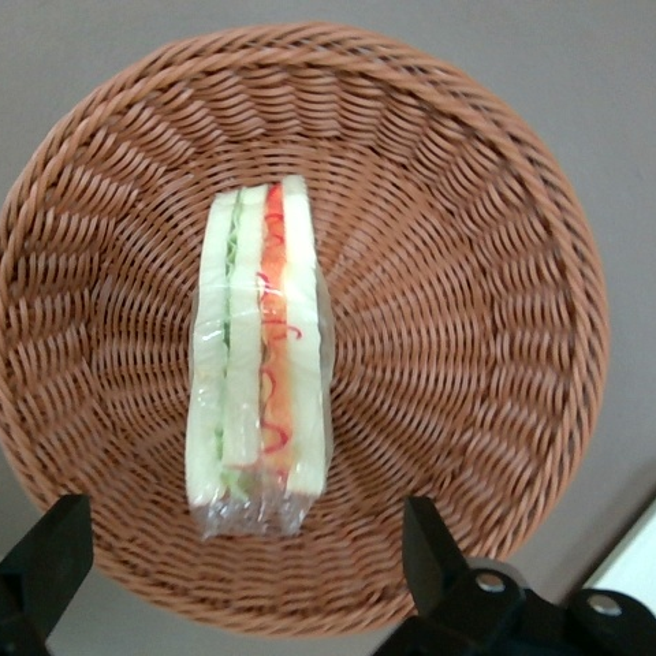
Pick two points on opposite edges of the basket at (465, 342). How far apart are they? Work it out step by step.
Real span ≈ 29.0 cm
Edges: (23, 485), (558, 170)
Span in the image = √((558 - 23)² + (485 - 170)²) = 621 px
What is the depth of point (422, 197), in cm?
27.1
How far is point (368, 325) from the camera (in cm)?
28.2
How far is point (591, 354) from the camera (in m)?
0.239
